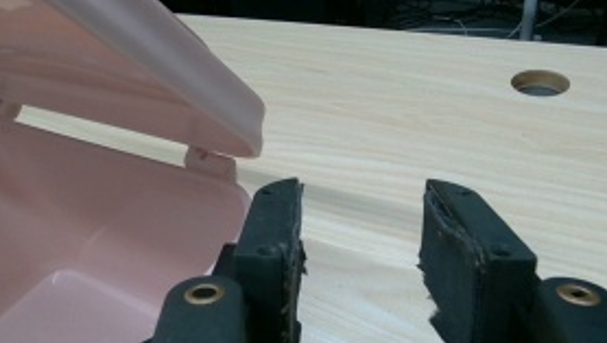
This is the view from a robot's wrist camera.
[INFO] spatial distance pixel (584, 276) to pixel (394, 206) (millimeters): 123
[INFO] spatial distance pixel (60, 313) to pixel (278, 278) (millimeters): 281
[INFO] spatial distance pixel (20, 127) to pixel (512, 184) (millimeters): 305
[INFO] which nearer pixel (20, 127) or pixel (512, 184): pixel (20, 127)
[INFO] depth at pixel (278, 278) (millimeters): 73
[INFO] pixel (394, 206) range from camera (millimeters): 331
